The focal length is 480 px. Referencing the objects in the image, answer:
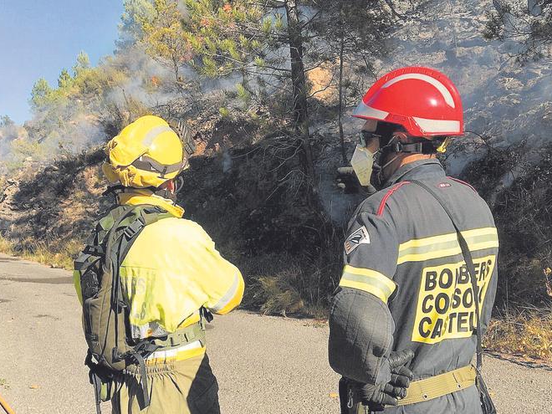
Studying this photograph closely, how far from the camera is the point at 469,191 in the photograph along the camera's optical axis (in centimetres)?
158

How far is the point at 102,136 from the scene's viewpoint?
18.9 m

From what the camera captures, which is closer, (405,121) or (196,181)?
(405,121)

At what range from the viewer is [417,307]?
1423mm

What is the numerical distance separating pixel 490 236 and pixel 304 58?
26.4ft

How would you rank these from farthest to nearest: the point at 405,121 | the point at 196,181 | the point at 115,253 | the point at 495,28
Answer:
the point at 196,181
the point at 495,28
the point at 115,253
the point at 405,121

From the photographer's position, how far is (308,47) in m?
8.68

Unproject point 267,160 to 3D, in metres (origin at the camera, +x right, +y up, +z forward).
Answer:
(-0.22, 1.14, 11.60)

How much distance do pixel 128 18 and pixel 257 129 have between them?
37.2 metres

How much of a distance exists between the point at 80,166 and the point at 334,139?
10.6m

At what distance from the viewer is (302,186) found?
10.3m

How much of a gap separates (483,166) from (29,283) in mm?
8733

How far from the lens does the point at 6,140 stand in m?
35.4

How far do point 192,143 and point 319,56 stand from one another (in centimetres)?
692

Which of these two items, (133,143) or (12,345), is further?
(12,345)

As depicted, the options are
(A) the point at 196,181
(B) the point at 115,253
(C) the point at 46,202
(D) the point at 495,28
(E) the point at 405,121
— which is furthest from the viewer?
(C) the point at 46,202

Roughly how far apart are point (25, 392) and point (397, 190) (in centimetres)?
406

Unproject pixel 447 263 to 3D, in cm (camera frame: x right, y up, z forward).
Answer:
(51, -17, 145)

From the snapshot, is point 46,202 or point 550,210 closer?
point 550,210

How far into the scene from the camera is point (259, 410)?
389 centimetres

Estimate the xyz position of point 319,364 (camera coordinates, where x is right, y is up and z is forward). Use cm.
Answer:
(44, -160, 490)

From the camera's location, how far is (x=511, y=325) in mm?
5400

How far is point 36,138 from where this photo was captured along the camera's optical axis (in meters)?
30.1
